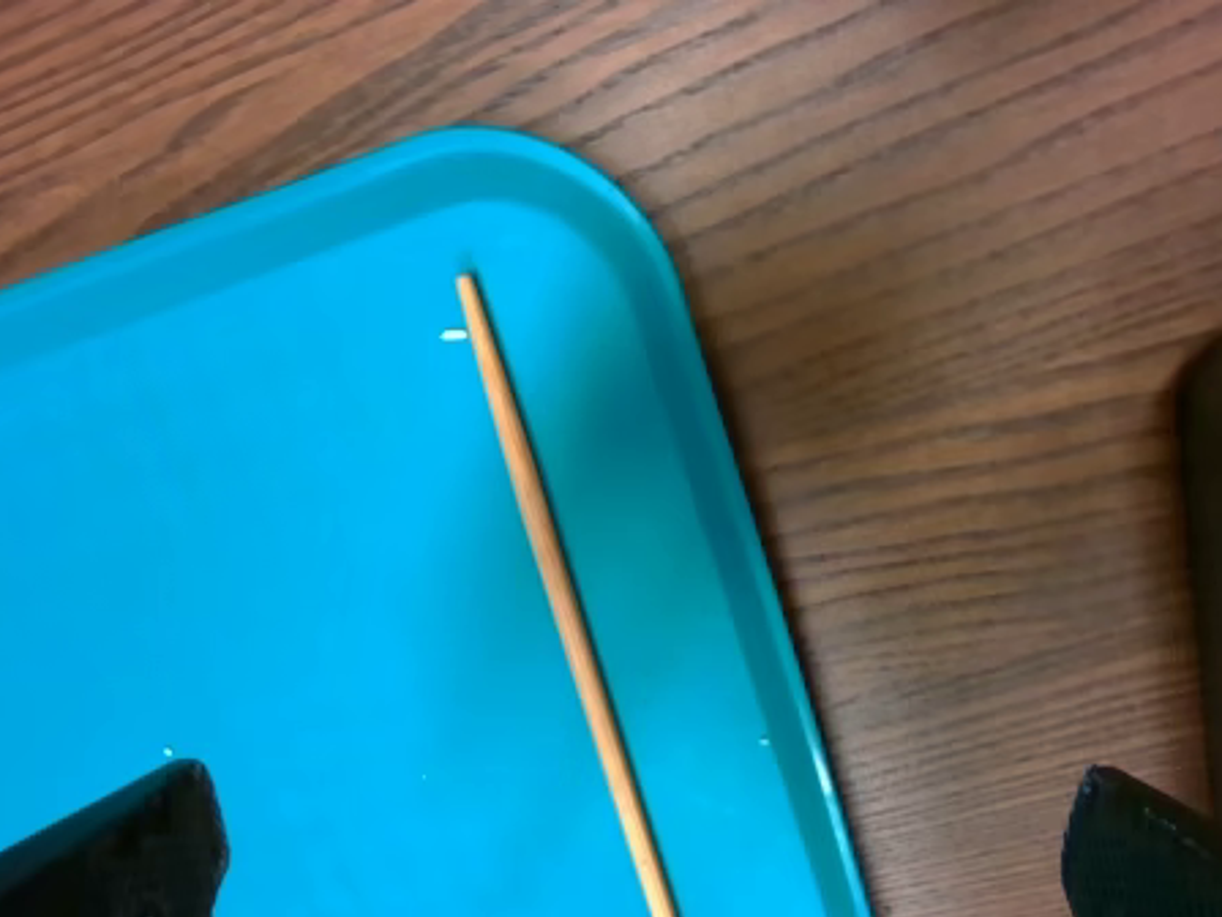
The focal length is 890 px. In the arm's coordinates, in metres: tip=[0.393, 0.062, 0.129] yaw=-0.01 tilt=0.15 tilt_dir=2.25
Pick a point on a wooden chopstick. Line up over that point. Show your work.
Wooden chopstick: pixel (503, 408)
Spot straight below the gripper: (691, 465)
Gap right in the image ≈ -0.048 m
Gap up in the image ≈ 0.013 m
Image right, in the arm's axes = (cos(yaw), sin(yaw)) = (cos(-0.01), sin(-0.01)) = (1.000, -0.010)
Image up, in the arm's axes = (-sin(yaw), cos(yaw)) = (0.010, 1.000)
Move = gap right × image right + gap up × image up = -0.048 × (1.000, -0.010) + 0.013 × (0.010, 1.000) = (-0.048, 0.013) m
Target = tip + move = (0.393, 0.062) + (-0.048, 0.013) = (0.345, 0.075) m
Length of the move = √((-0.048)² + 0.013²) = 0.050 m
Lined up already (within 0.02 m)? 0.050 ≥ 0.02, so no
